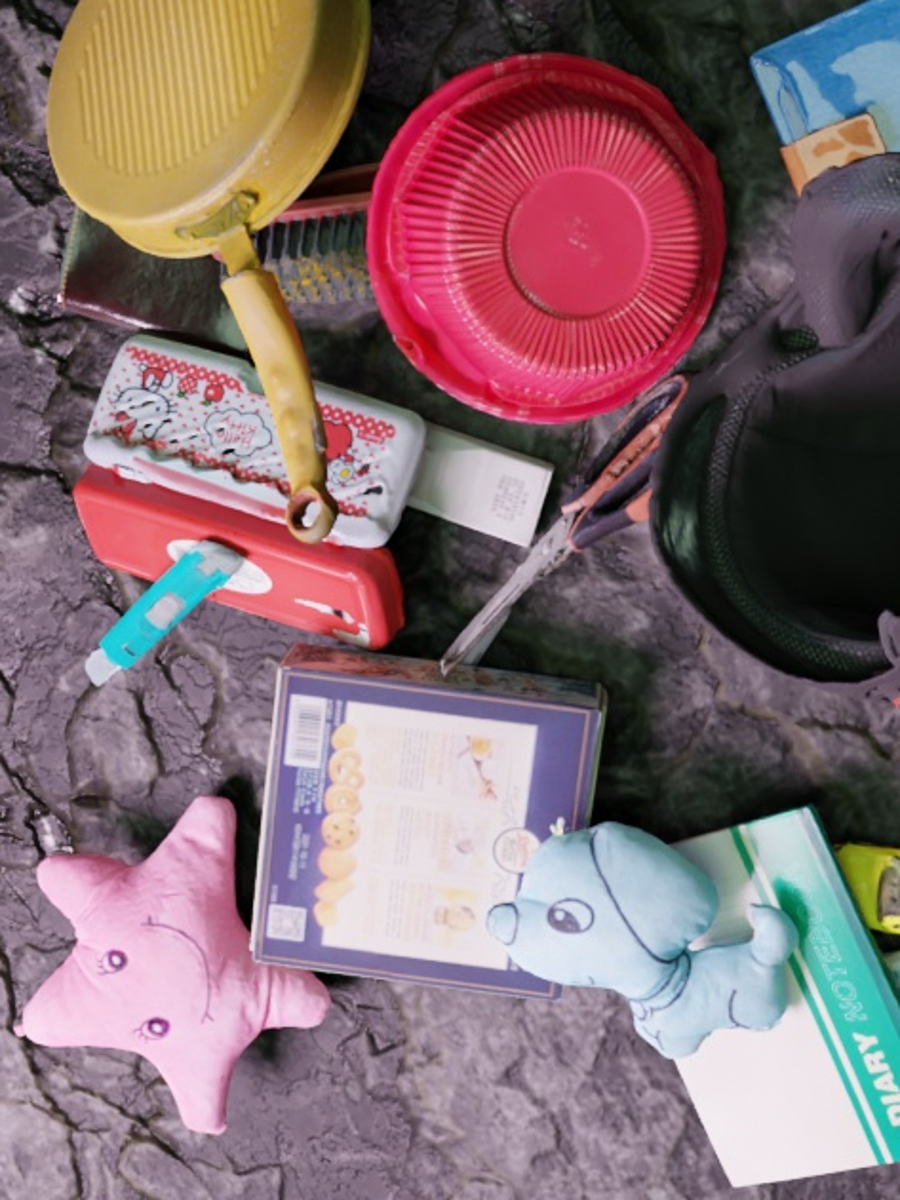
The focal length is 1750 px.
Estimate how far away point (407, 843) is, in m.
0.970
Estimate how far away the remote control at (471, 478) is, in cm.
98.2
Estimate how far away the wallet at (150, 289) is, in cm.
99.8
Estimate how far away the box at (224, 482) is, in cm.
97.7
